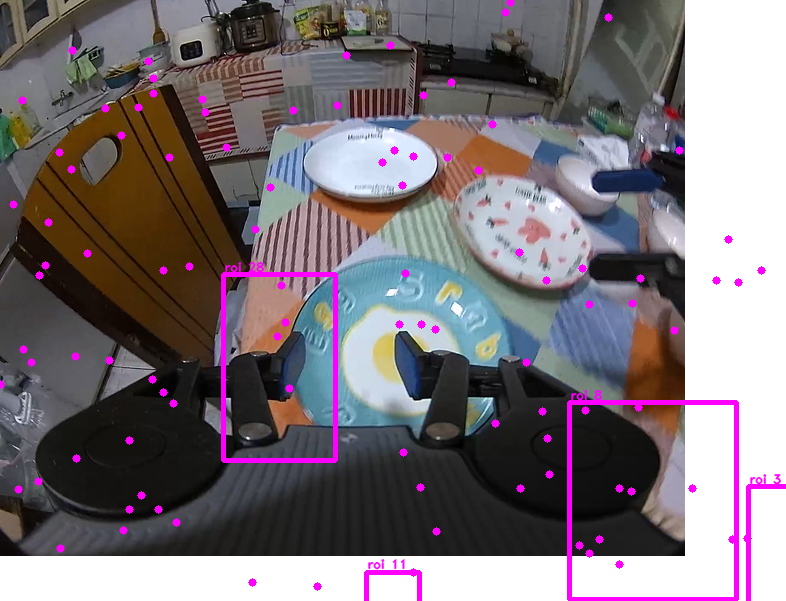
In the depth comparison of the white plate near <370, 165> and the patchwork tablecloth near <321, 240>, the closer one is the patchwork tablecloth.
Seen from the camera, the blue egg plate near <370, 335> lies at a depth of 12 in.
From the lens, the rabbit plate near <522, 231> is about 15 in away.
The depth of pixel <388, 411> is 10 in.
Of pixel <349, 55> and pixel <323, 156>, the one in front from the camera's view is pixel <323, 156>.
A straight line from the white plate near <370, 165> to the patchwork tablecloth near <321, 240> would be 7 in long.
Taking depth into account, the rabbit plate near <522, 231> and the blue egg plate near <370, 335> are 10 in apart.
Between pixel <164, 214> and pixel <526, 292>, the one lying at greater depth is pixel <164, 214>.
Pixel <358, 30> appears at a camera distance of 50 in.
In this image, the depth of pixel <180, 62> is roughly 45 in.
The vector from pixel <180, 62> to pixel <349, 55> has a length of 32 in.
